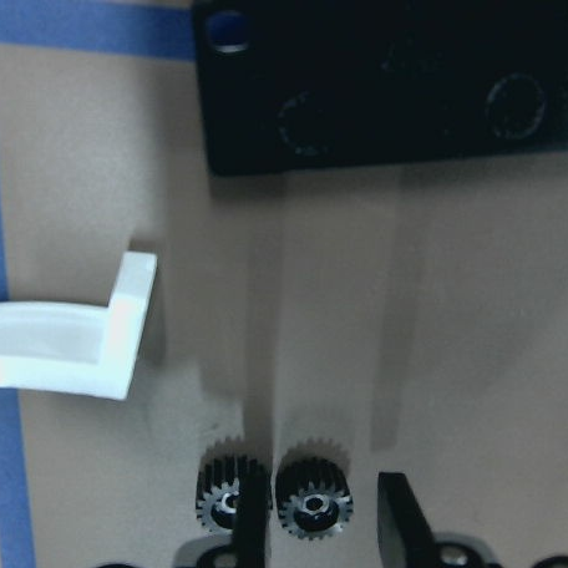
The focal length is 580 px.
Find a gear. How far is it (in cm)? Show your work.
Location: (313, 492)
Endpoints: (301, 460), (324, 537)
Size in the image = sqrt((324 - 301)**2 + (537 - 460)**2) = 80 px
Real size ~ 2.3 cm
Depth = focal length * real size / size in the image = 580 * 2.3 / 80 = 16.7 cm
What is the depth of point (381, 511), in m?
0.152
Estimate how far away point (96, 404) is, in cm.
15.5
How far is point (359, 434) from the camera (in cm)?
16.8
